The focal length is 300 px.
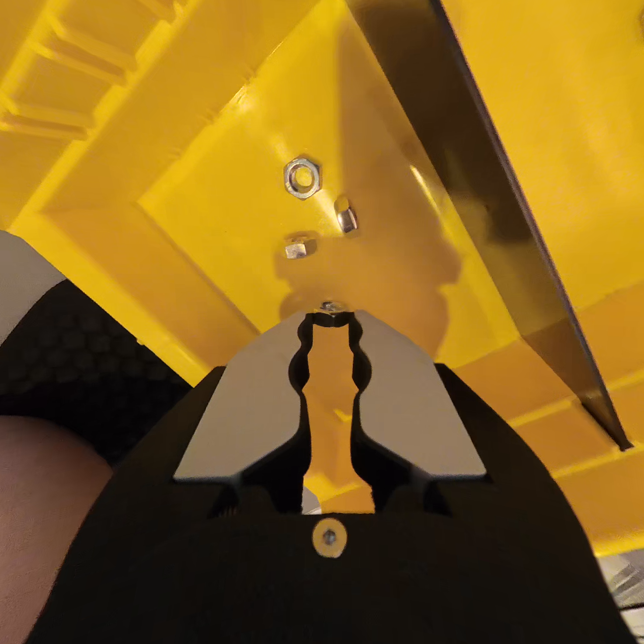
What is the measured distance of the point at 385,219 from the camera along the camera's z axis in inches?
5.91

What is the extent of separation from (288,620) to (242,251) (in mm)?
153

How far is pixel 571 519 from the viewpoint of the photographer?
0.053 metres

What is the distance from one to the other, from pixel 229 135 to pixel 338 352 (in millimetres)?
127

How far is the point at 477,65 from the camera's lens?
12.0 cm

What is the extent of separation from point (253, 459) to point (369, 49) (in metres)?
0.155

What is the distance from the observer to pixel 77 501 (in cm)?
18.6

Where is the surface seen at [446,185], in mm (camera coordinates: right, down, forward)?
(57, -62, 135)

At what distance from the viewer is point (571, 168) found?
5.13 inches

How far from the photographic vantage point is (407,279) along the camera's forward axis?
0.162 m

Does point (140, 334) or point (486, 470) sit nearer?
point (486, 470)

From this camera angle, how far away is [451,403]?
0.261ft

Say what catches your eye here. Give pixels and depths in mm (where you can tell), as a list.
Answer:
- dark divider wall [478, 206]
- small silver nut [330, 307]: 139 mm
- yellow bin [210, 214]: 159 mm

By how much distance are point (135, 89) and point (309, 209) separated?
0.077 meters

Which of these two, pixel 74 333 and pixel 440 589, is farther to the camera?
pixel 74 333

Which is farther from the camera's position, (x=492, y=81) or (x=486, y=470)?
(x=492, y=81)

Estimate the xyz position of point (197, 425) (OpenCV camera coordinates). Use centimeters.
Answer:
(-3.1, 2.6, 7.6)

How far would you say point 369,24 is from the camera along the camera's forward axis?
108 millimetres
